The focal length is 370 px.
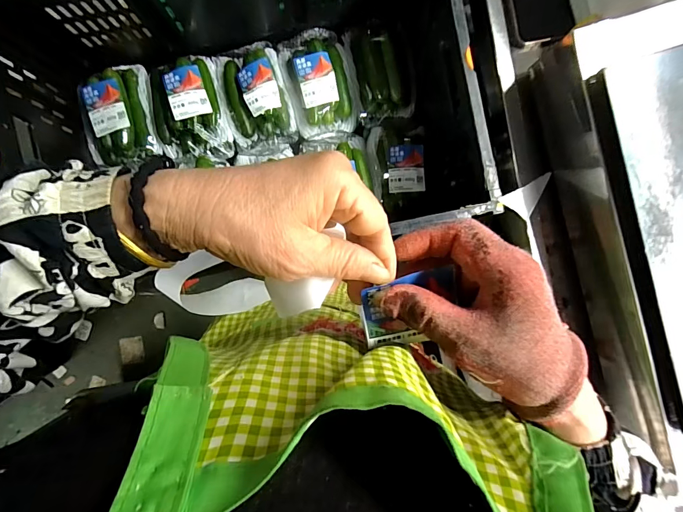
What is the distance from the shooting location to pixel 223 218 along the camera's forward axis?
0.580ft

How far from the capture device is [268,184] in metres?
0.181

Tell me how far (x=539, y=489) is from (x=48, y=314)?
0.848ft

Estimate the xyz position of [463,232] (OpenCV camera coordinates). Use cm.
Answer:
(7.1, -1.4, 21.3)

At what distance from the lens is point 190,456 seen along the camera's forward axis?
0.451 ft

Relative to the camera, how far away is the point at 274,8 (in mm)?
618

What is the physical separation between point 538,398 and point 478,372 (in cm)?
3.5

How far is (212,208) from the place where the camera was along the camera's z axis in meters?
0.177

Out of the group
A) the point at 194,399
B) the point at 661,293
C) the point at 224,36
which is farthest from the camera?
the point at 224,36

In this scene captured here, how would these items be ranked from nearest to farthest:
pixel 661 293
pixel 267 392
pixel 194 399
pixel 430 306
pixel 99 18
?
1. pixel 194 399
2. pixel 267 392
3. pixel 430 306
4. pixel 661 293
5. pixel 99 18

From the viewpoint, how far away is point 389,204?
628 millimetres

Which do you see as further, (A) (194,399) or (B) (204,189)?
(B) (204,189)

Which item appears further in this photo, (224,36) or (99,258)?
(224,36)

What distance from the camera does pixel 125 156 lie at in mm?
610

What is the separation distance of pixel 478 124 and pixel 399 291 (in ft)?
1.106

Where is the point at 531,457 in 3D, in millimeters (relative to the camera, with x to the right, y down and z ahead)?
(95, 100, 183)

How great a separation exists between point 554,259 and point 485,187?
5.22 inches

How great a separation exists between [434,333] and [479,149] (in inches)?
13.26

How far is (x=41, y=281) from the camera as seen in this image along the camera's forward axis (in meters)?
0.179

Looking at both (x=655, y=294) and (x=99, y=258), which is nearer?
(x=99, y=258)

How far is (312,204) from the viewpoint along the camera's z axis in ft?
0.606

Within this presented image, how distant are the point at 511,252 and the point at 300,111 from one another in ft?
1.676

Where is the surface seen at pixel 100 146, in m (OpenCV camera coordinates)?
(-0.394, -0.178, 0.601)
